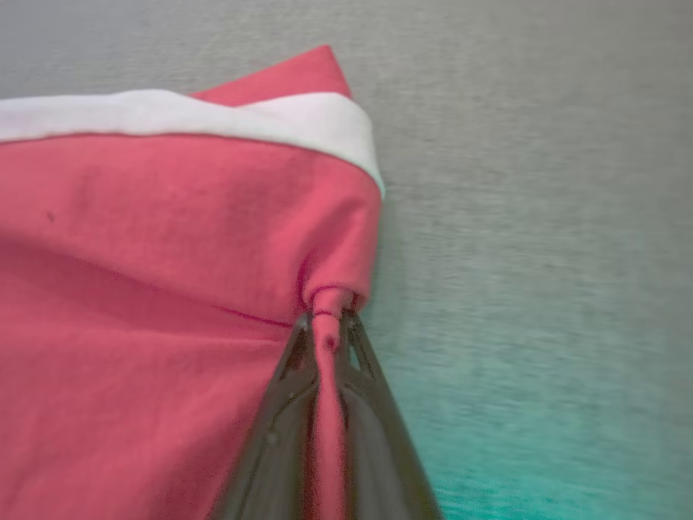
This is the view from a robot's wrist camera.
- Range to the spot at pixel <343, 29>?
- roughly 0.18 m
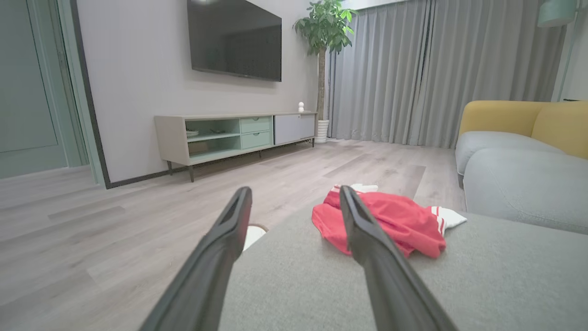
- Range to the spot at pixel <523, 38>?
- roughly 2.59 m
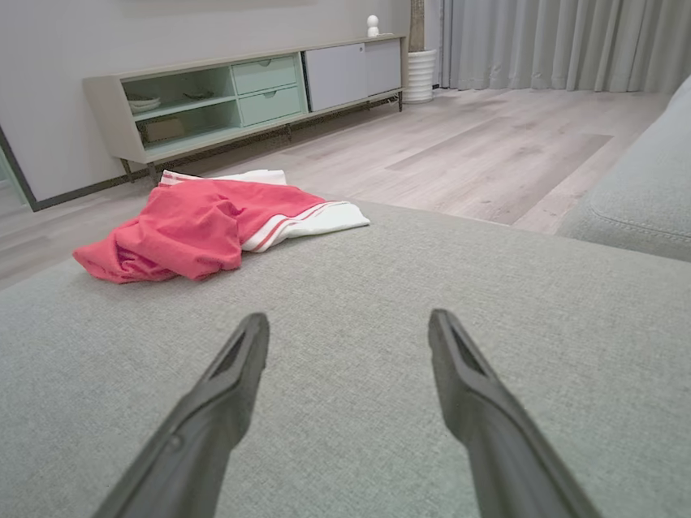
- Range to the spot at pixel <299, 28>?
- roughly 2.68 m
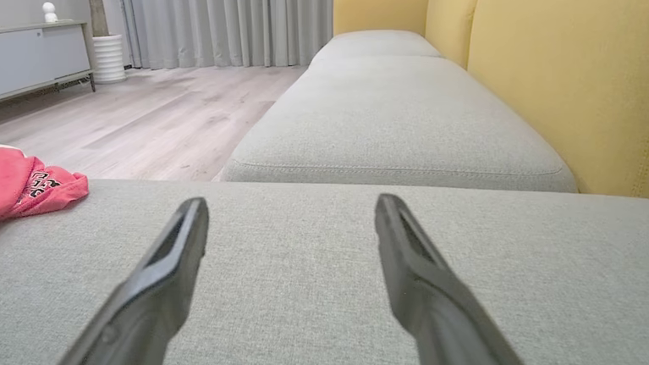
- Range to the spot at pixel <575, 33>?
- roughly 0.74 m
